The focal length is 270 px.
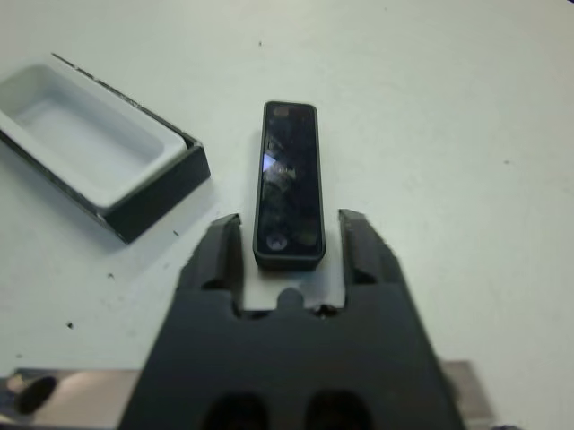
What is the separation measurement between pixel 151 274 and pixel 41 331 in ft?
0.12

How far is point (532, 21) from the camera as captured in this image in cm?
27.8

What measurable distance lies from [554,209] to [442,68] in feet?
0.43

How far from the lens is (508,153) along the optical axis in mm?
163

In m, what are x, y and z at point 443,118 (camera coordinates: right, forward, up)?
(0.095, 0.172, 0.072)

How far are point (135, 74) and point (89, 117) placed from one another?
0.05 meters

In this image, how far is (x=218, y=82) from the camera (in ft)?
0.54

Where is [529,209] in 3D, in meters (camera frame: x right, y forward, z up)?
(0.125, 0.142, 0.011)

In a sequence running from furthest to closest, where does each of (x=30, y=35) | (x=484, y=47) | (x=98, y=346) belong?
(x=484, y=47), (x=30, y=35), (x=98, y=346)

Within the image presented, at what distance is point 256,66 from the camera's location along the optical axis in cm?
17.7

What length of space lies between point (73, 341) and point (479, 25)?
38.3cm

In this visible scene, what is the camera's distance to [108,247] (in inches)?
4.14

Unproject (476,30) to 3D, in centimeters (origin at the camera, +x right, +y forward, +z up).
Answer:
(17.0, 24.5, 18.7)

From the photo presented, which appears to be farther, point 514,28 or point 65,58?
point 514,28

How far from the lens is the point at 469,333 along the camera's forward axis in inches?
4.12

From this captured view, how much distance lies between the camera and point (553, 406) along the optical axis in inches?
3.71

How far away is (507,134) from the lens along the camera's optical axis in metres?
0.17

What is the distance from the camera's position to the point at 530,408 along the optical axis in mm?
93

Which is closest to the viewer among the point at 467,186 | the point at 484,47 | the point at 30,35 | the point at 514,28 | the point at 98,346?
the point at 98,346

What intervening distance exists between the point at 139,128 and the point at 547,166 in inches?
8.95

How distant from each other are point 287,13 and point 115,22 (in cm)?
13.1

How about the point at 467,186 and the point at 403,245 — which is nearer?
the point at 403,245
